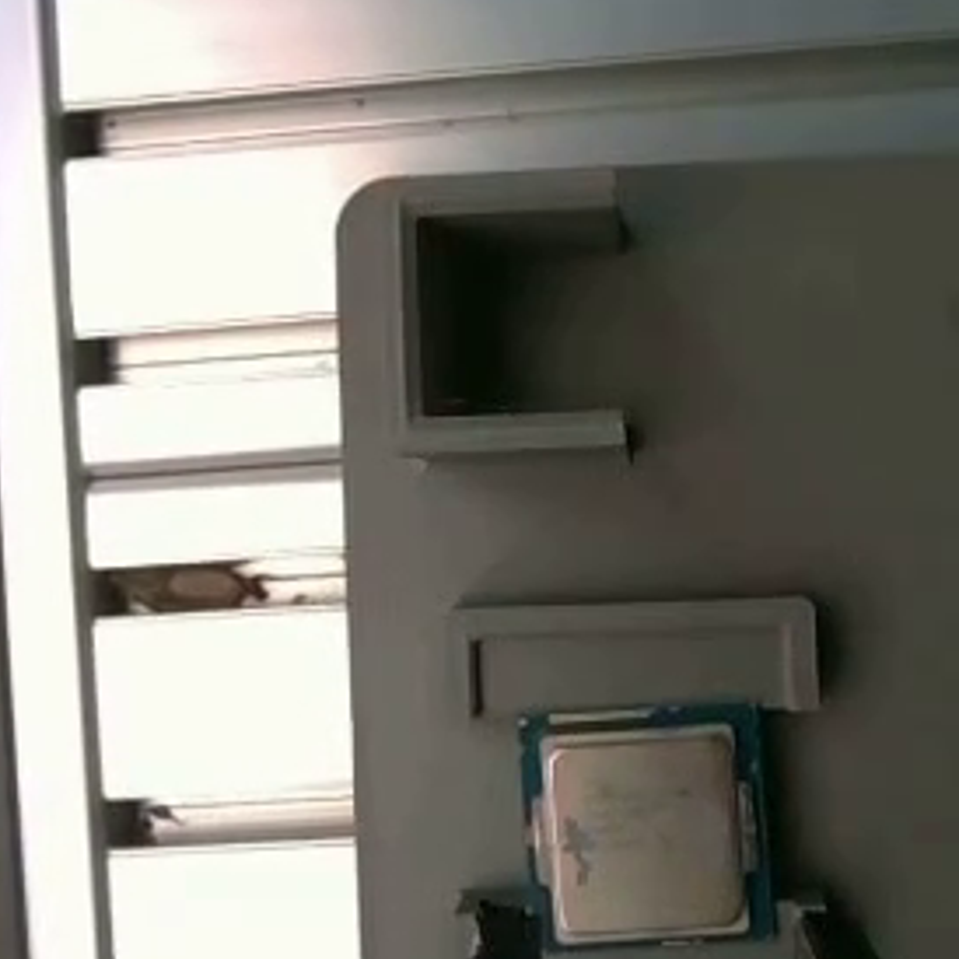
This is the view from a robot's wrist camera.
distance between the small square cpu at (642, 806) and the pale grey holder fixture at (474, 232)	3.6 in
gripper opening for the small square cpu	1.4 in
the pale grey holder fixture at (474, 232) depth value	8.2 in
